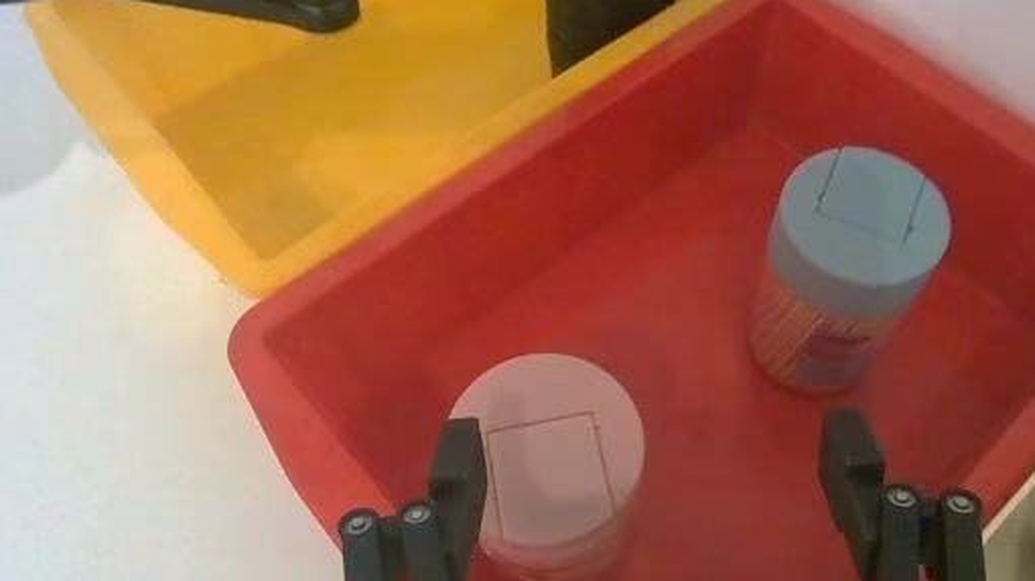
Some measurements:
farther item, the grey-lidded jar at column 863, row 222 vs the pink round lid at column 561, row 421	The grey-lidded jar.
est. distance the grey-lidded jar at column 863, row 222 to the pink round lid at column 561, row 421	10.4 cm.
required jaw opening for the grey-lidded jar at column 863, row 222	4.6 cm.
